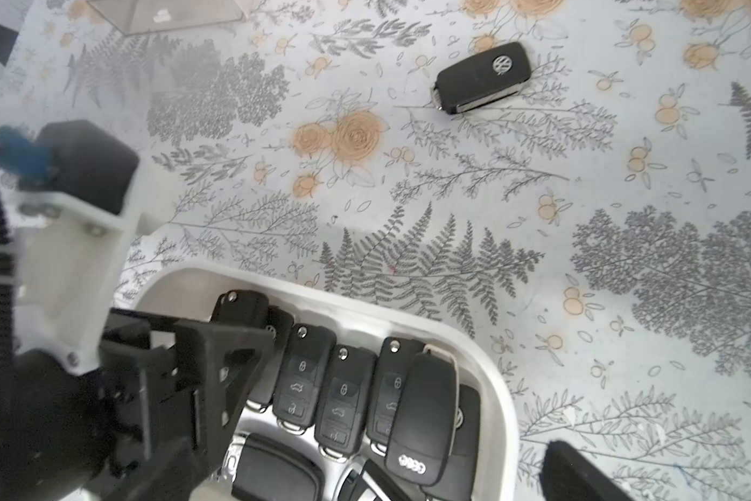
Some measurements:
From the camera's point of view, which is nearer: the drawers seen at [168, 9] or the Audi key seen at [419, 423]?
The Audi key
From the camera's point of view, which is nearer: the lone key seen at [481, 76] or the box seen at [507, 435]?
The box
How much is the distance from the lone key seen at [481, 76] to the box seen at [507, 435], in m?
0.218 metres
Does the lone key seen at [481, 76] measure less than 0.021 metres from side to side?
No
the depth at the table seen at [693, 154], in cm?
22.8 centimetres
